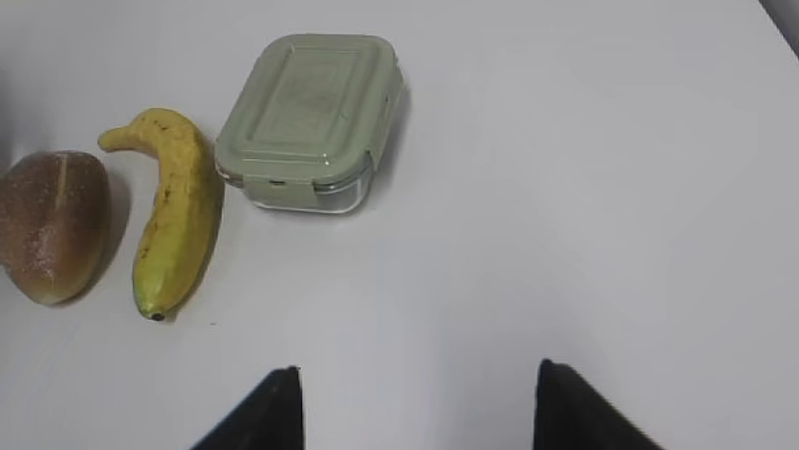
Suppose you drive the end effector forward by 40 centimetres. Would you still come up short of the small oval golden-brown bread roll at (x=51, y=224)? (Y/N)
N
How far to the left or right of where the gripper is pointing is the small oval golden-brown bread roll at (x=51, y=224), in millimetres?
Left by 221 millimetres
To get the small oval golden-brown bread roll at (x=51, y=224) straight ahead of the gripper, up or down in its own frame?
Down
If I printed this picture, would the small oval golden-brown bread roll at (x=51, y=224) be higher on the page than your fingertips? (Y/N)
Y
